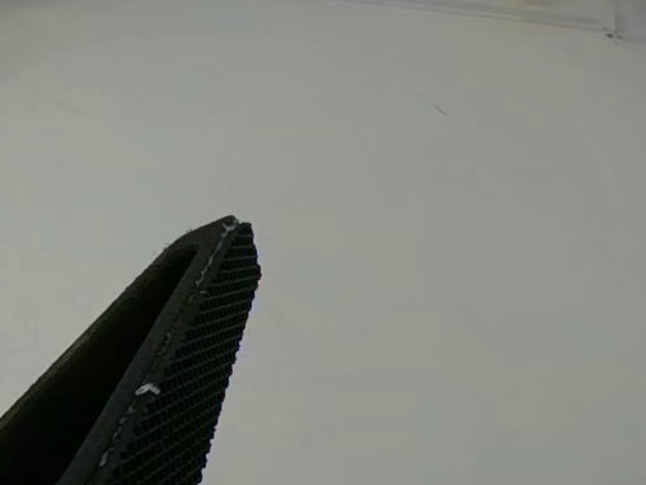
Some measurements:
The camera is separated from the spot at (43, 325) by 30.9 centimetres.
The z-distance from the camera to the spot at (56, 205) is 36.5 centimetres.
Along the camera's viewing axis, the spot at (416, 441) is 26.0 centimetres out.
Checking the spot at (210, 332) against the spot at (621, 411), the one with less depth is the spot at (210, 332).
